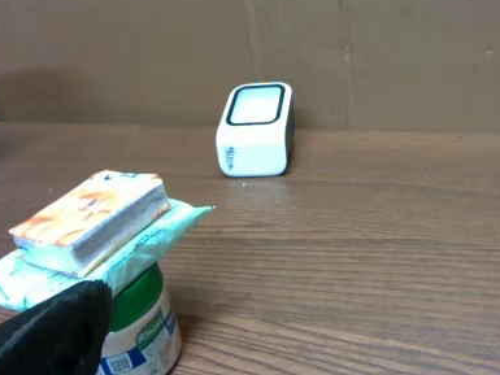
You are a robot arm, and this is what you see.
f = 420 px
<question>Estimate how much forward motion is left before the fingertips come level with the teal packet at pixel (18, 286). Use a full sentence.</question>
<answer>For the fingertips to be even with the teal packet at pixel (18, 286), the arm must advance 4.2 in.</answer>
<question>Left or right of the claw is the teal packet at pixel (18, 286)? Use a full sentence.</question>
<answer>In the photo, the teal packet at pixel (18, 286) is found to the left of the gripper.</answer>
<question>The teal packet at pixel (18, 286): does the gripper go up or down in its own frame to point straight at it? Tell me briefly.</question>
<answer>Move the gripper down.</answer>
